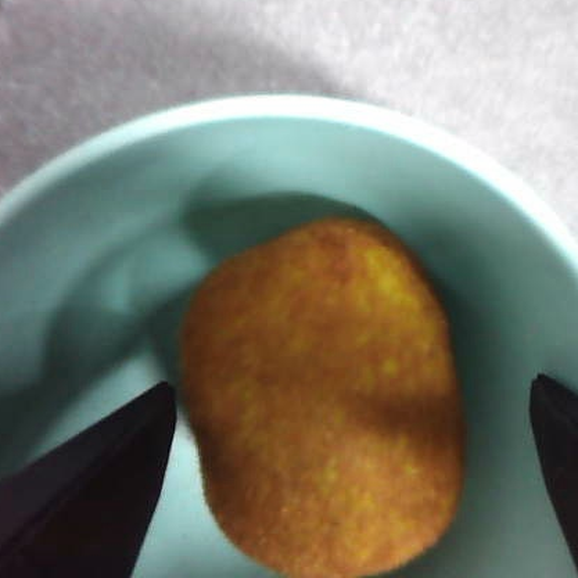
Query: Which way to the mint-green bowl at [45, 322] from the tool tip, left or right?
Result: Left
